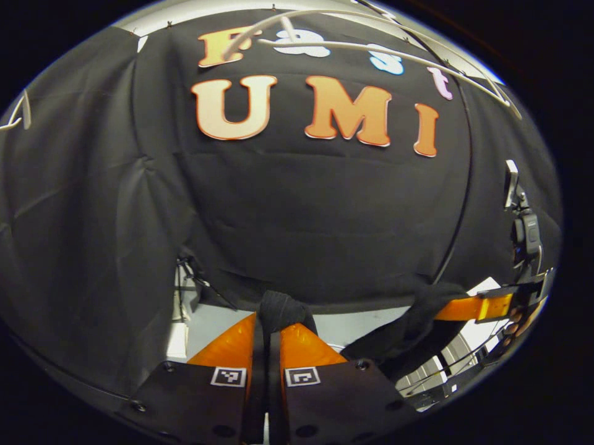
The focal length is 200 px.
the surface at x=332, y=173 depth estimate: 0.731 m
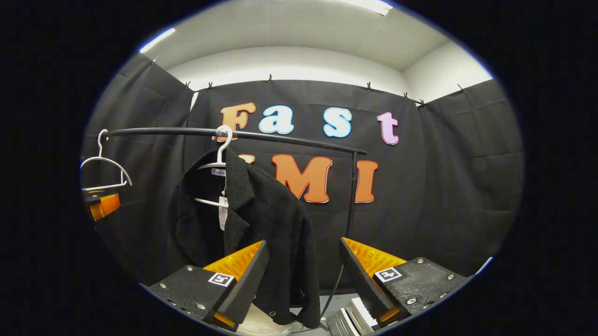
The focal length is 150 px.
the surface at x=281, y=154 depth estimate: 0.914 m
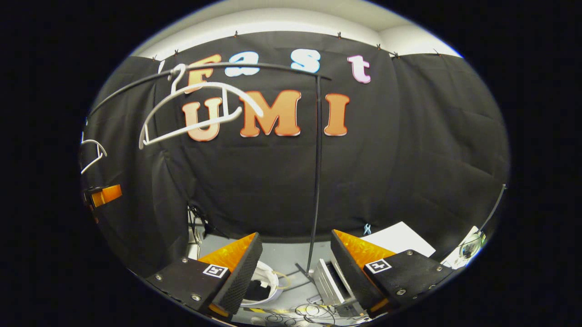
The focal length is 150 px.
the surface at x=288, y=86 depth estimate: 0.747 m
